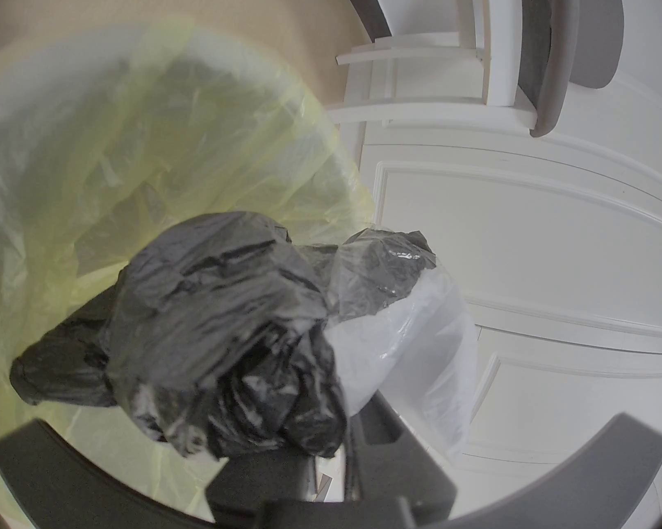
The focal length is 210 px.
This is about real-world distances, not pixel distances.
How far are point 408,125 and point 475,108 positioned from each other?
30.0 cm

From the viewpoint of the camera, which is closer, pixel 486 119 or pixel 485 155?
pixel 486 119

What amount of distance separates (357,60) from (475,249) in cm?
58.7

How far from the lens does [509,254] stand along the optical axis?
1.248 feet

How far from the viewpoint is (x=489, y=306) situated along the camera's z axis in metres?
0.41

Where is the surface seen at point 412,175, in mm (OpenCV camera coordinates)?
(196, -210, 464)

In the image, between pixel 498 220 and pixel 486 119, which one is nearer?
pixel 486 119

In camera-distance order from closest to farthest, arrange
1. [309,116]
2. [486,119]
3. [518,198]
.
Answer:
1. [309,116]
2. [486,119]
3. [518,198]

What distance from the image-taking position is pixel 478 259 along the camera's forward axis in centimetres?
41.4

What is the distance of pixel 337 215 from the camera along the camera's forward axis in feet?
0.48

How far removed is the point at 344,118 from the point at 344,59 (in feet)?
1.28

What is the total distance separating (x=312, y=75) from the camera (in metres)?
0.40

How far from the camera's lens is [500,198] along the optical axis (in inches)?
14.91

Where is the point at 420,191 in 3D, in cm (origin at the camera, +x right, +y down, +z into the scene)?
(21.1, -16.8, 46.0)

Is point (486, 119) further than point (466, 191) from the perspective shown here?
No

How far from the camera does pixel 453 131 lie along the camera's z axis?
0.41m

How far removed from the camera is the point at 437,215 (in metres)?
0.45

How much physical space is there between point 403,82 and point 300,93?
1.966 feet

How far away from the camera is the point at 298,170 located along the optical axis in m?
0.10

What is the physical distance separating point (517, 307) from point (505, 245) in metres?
0.14

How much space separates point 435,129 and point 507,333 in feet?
1.66

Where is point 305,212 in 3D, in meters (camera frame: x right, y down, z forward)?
(-0.018, -0.036, 0.143)

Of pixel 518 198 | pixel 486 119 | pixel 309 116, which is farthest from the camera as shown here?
pixel 518 198
